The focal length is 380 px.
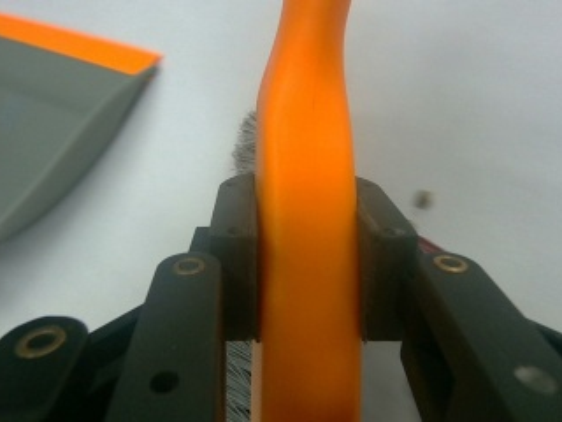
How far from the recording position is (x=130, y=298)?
0.519 feet

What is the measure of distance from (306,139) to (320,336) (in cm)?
3.9

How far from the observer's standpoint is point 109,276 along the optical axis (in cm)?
16.3

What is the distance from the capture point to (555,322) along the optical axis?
0.116 m

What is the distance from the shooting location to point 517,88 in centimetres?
13.5

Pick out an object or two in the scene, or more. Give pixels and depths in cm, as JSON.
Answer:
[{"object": "single crumb", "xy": [424, 201], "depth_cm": 13.4}]

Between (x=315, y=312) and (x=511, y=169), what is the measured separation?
0.306ft

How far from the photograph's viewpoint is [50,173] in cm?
15.6

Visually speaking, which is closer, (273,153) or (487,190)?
(273,153)

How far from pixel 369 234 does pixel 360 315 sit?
0.061ft

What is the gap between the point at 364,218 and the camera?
0.261 feet

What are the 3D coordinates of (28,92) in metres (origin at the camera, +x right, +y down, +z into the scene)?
(-0.136, -0.064, 0.200)

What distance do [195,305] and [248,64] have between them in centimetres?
13.4

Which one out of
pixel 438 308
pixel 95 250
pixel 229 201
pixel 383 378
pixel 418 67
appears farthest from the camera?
pixel 95 250

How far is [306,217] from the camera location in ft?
0.242

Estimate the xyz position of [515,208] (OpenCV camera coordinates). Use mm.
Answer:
(76, -1, 126)

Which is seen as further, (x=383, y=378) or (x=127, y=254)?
(x=127, y=254)

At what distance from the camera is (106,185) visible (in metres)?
0.175
